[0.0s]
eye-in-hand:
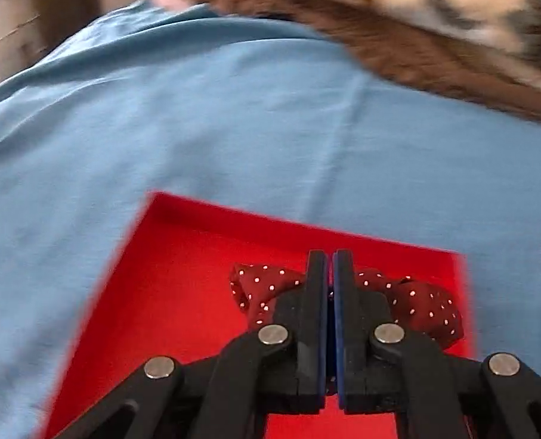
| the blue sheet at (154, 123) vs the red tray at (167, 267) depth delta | 112 millimetres |
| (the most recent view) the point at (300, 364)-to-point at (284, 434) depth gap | 117 millimetres |
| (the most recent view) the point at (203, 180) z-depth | 324 millimetres |
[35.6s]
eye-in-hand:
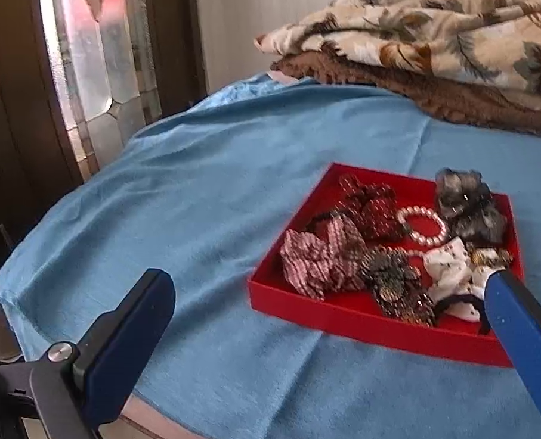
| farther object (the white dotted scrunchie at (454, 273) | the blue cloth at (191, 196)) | The blue cloth |
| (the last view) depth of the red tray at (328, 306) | 275 millimetres |
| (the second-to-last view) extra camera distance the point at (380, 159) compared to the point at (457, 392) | 297 millimetres |
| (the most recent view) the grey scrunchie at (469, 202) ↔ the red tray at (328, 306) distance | 202 millimetres |
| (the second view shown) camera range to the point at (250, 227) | 427 millimetres |
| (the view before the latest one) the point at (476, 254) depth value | 279 millimetres |
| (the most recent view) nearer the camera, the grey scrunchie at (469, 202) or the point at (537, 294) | The point at (537, 294) |
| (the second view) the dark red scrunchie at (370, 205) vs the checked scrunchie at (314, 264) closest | The checked scrunchie |
